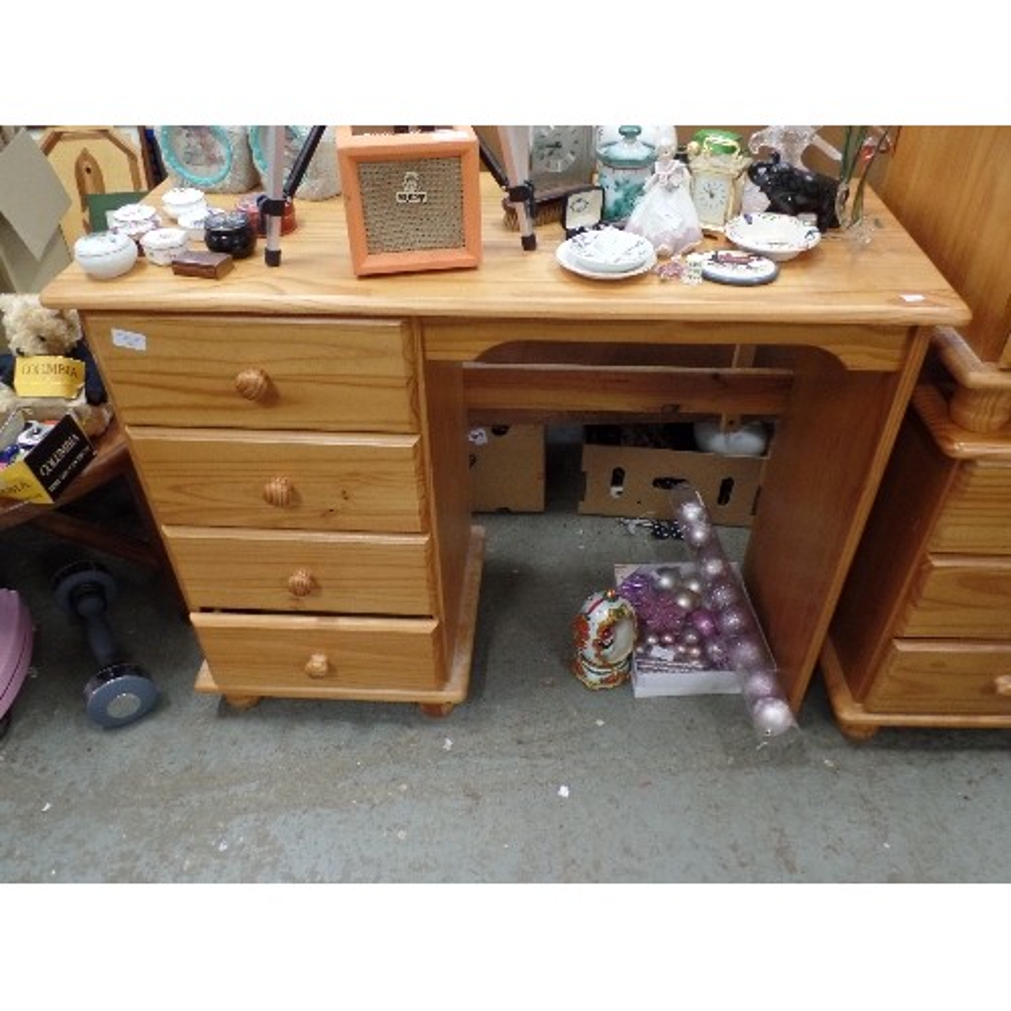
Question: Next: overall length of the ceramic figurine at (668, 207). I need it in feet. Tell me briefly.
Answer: Approximately 0.5 ft.

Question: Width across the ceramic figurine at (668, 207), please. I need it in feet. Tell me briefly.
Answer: The ceramic figurine at (668, 207): about 0.3 ft.

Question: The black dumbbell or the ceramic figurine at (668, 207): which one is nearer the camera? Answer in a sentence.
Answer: The ceramic figurine sits closer.

